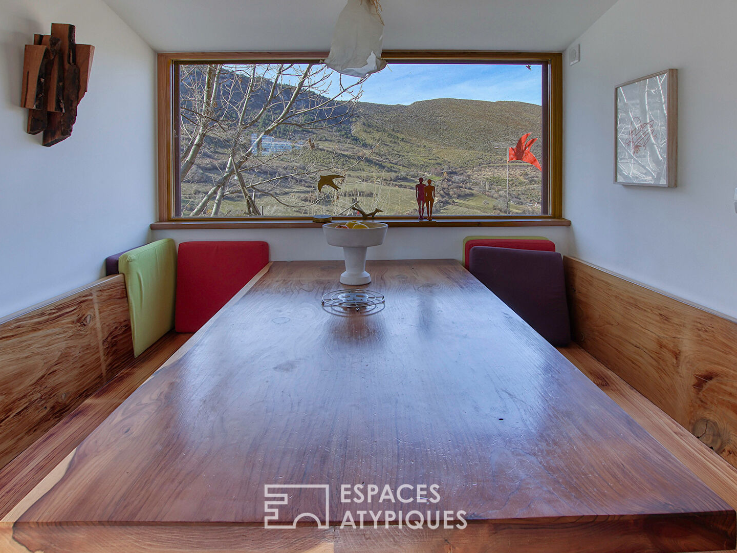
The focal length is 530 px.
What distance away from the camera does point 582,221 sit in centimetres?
284

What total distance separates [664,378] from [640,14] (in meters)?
1.45

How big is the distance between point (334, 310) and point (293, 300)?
0.23m

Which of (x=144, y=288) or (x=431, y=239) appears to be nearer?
(x=144, y=288)

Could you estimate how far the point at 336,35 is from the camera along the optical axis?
6.85ft

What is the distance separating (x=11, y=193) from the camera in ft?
5.82

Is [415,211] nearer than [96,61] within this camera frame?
No

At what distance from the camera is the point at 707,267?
1818 millimetres

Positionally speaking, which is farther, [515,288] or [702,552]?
[515,288]

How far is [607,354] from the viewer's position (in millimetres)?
2396

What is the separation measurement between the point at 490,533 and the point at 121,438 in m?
0.58

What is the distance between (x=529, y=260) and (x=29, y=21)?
2.30m

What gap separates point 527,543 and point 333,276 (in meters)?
1.76

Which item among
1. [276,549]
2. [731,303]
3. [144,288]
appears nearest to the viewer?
[276,549]

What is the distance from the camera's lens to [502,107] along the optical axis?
10.3ft

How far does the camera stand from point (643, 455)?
0.78m

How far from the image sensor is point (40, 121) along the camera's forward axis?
1884 mm

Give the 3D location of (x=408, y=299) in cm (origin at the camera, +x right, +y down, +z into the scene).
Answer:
(14, 8, 186)

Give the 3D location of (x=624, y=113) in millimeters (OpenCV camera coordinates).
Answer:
(1085, -692, 2267)

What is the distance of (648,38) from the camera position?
2.11 metres

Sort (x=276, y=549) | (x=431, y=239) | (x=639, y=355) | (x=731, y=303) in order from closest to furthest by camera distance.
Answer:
1. (x=276, y=549)
2. (x=731, y=303)
3. (x=639, y=355)
4. (x=431, y=239)

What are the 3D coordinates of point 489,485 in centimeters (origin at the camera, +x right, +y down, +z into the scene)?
(16, 28, 70)

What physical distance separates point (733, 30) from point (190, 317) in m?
2.62
